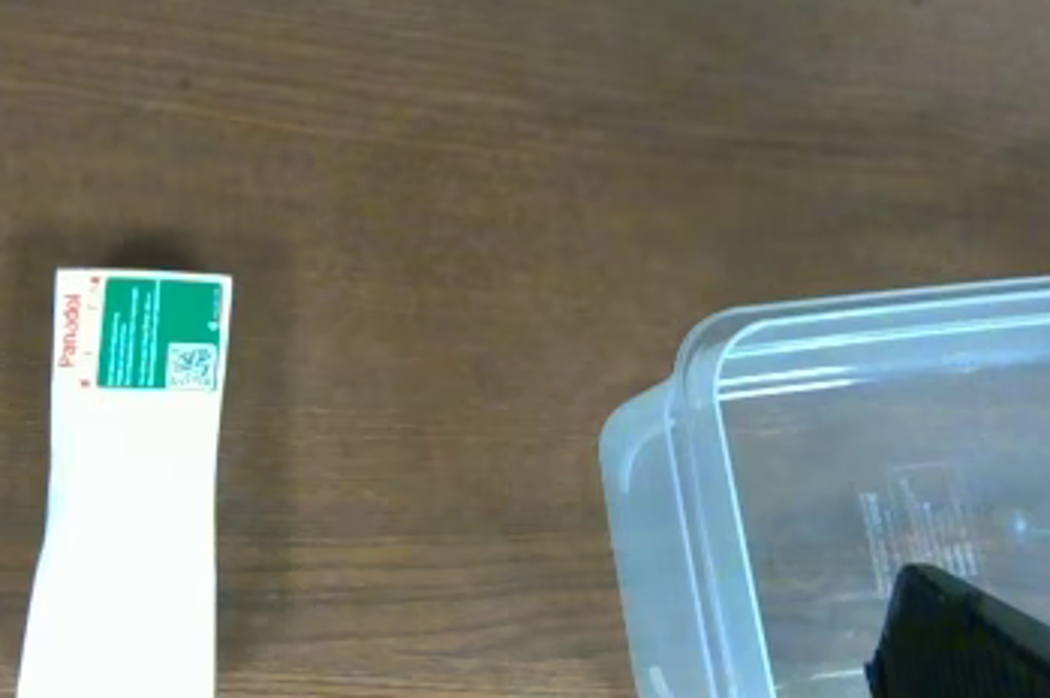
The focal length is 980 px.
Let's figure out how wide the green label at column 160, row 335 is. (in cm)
That'd be about 3.3 cm.

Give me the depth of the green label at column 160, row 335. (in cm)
Roughly 28.3 cm from the viewpoint.

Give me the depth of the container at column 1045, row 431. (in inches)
Somewhere near 13.9 in.

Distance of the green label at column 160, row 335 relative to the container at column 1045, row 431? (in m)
approx 0.314 m

